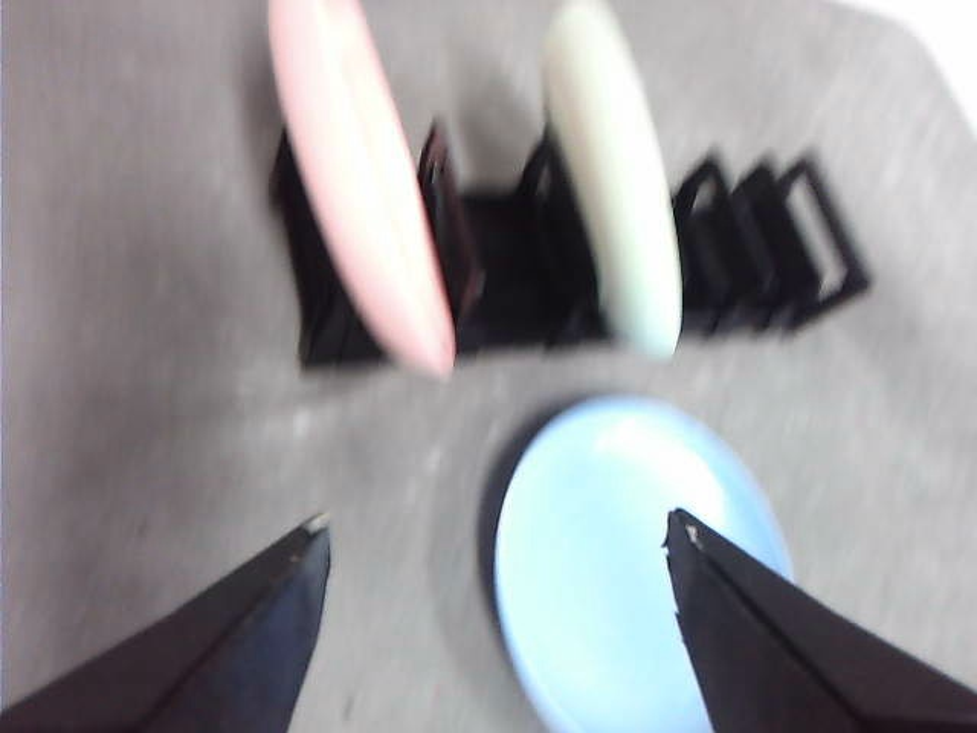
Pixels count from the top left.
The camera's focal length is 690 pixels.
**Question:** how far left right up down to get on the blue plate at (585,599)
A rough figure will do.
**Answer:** Right by 2 inches, then down by 8 inches

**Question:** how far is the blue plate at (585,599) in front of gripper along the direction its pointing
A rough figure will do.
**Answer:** 9 inches

